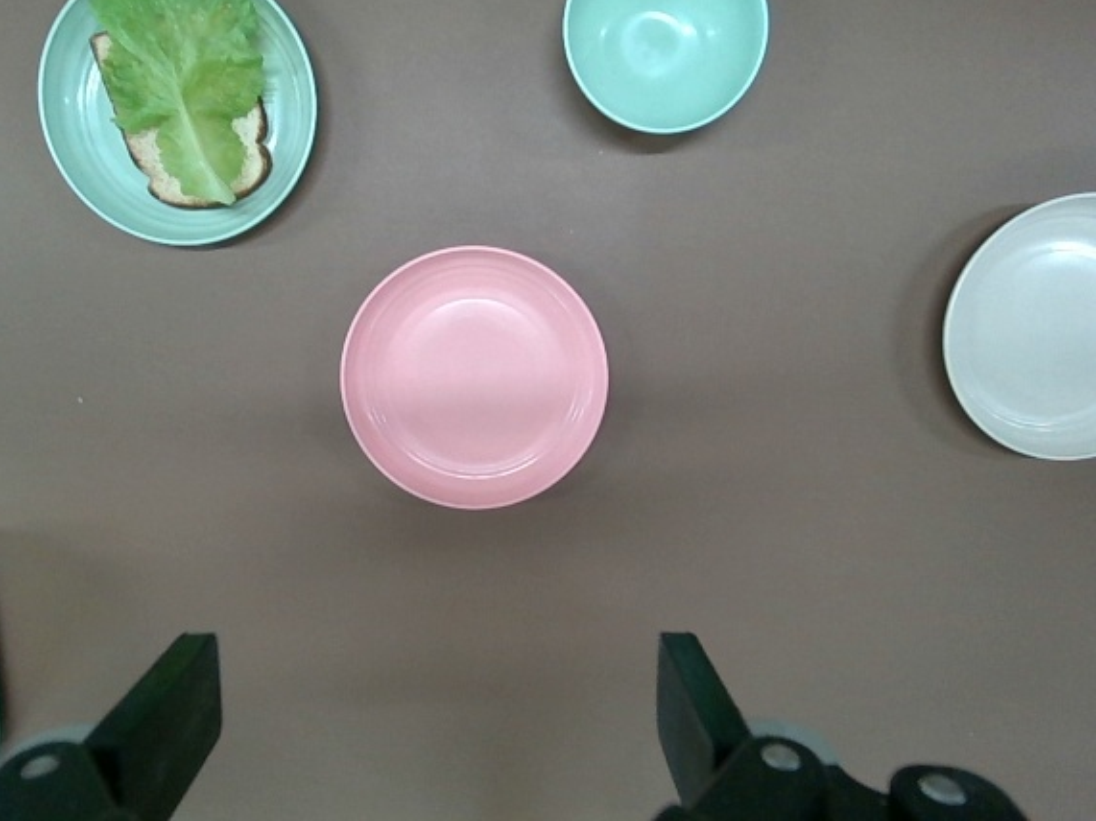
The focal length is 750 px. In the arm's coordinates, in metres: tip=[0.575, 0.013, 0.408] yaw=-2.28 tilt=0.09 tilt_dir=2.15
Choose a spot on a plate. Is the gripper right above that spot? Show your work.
Plate: at (475, 375)
Going straight down, the gripper lands at: (488, 354)
Error right in the picture ≈ -0.010 m
Error up in the picture ≈ -0.016 m
Picture right, in the arm's axes = (cos(yaw), sin(yaw)) = (cos(-2.28), sin(-2.28)) = (-0.651, -0.759)
Picture up, in the arm's axes = (-sin(yaw), cos(yaw)) = (0.759, -0.651)
Move = error right * picture right + error up * picture up = -0.010 * (-0.651, -0.759) + (-0.016) * (0.759, -0.651) = (-0.006, 0.018) m
New position = tip + move = (0.575, 0.013) + (-0.006, 0.018) = (0.569, 0.031) m
Distance to move = sqrt((-0.006)^2 + 0.018^2) = 0.019 m
Lined up (within 0.02 m)? 0.019 < 0.02, so yes
